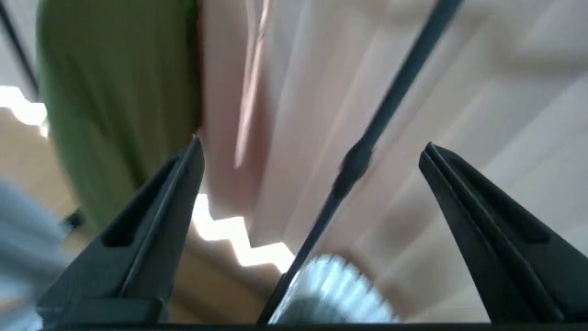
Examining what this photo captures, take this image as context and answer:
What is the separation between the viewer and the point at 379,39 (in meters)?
0.484

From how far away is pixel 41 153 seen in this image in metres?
1.128

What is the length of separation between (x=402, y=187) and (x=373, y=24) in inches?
14.92

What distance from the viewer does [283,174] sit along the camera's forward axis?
2.798 feet

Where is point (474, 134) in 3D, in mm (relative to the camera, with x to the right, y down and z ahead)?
(331, -57, 544)

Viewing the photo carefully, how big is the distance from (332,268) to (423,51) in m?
0.541

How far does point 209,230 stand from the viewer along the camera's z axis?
1.093 m

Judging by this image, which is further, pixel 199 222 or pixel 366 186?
pixel 199 222

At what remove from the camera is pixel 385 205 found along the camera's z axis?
0.771 meters

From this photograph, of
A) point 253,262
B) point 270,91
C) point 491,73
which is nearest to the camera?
point 491,73

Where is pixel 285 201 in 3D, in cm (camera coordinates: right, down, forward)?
(-2.2, 11.3, 95.1)

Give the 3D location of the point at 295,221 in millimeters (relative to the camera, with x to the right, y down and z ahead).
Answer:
(10, 182, 995)

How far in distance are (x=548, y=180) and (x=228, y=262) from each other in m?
0.913

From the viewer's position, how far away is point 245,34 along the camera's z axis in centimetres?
55.7

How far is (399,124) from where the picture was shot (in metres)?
0.588

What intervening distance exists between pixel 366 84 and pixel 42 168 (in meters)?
1.195

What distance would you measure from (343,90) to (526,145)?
34.1 cm

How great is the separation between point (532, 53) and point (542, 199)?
33.1 cm

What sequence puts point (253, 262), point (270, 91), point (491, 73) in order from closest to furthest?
point (491, 73)
point (270, 91)
point (253, 262)

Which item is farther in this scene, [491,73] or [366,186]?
[366,186]

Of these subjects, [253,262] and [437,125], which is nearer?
[437,125]

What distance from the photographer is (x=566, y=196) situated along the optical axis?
0.579 metres

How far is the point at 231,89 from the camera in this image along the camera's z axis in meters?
0.656
